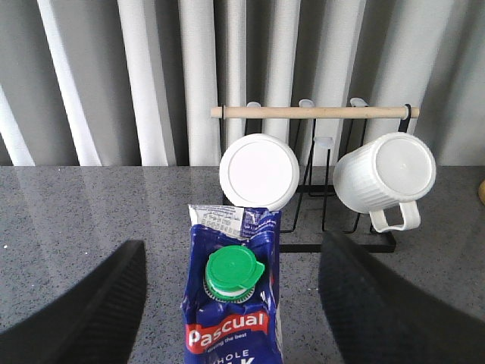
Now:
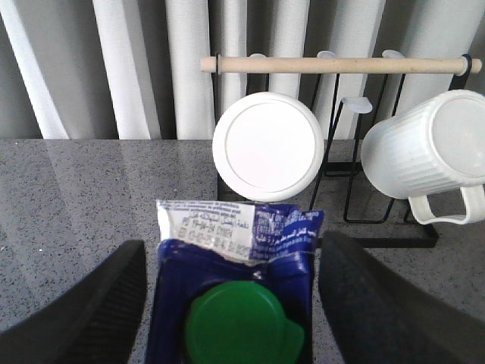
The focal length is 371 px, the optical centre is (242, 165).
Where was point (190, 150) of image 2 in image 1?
[201, 175]
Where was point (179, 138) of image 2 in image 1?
[192, 165]
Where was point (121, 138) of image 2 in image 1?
[144, 165]
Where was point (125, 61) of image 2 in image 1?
[150, 105]
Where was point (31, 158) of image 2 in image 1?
[72, 181]
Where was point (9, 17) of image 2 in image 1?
[62, 73]
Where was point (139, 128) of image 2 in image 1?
[159, 157]
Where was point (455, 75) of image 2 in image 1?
[401, 119]
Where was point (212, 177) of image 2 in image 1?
[218, 196]
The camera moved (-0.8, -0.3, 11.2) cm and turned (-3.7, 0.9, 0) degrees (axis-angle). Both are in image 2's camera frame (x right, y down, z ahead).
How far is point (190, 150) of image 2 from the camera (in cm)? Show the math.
Match in image 1: (201, 175)
Lens distortion: small
Without the rotation = (201, 175) rotated by (3.7, -0.9, 0) degrees = (195, 151)
Parallax in x = 195 − 190 = 5 px, too small to triangulate
Depth by eye ≈ 51.9 cm
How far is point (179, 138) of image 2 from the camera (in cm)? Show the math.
Match in image 1: (192, 165)
Lens distortion: small
Without the rotation = (192, 165) rotated by (3.7, -0.9, 0) degrees = (186, 141)
Parallax in x = 186 − 179 = 7 px, too small to triangulate
Depth by eye ≈ 54.5 cm
